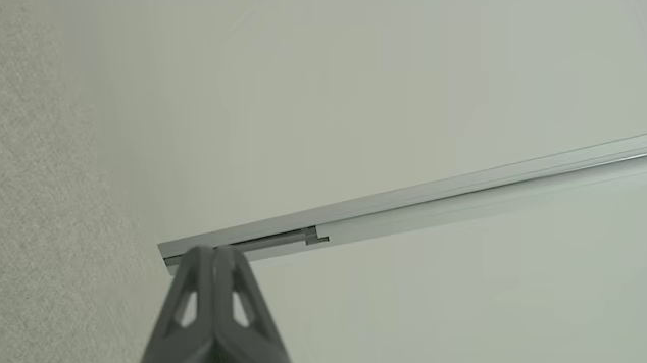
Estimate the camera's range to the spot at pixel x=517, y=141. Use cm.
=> ~73.7 centimetres
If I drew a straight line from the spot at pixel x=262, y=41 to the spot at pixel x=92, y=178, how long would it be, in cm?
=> ~38.4 centimetres
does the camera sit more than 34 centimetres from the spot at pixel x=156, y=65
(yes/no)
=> yes
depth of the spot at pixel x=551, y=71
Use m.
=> ~0.706 metres
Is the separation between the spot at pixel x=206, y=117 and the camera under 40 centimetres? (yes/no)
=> no
